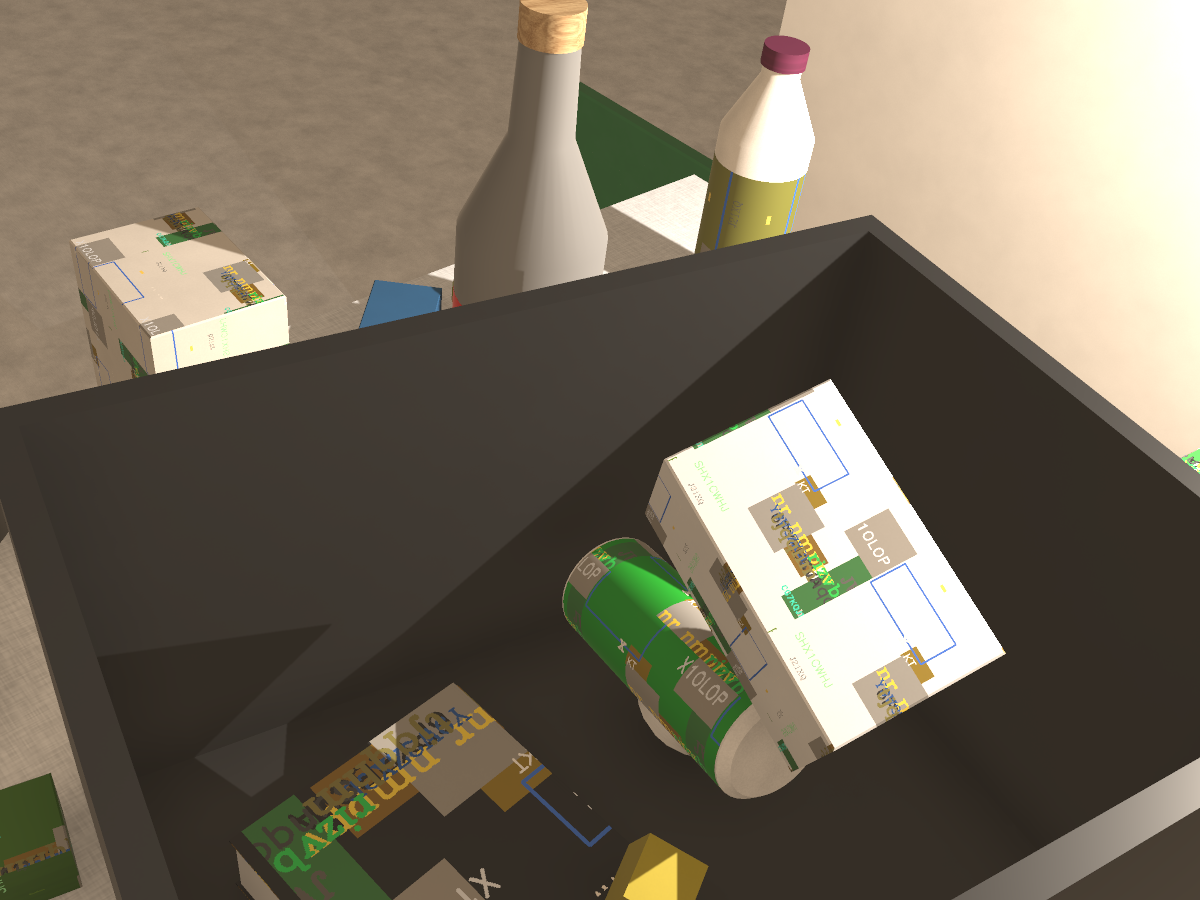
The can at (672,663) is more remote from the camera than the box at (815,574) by 7.9 cm.
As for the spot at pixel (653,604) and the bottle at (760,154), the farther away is the bottle at (760,154).
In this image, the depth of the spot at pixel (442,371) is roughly 49.3 cm.
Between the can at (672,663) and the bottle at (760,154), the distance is 41.6 cm.
